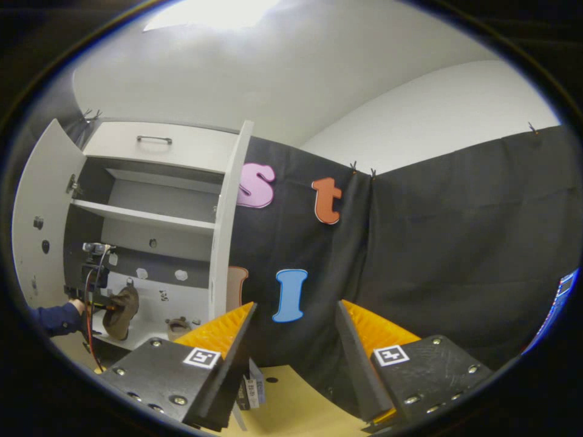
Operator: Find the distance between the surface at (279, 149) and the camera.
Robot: Maybe 95.2 centimeters.
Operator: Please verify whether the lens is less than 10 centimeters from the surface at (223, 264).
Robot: no
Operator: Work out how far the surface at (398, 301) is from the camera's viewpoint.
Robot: About 70.0 centimeters.
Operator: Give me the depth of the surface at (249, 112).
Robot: Roughly 198.7 centimeters.
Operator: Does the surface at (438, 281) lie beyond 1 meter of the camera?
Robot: no
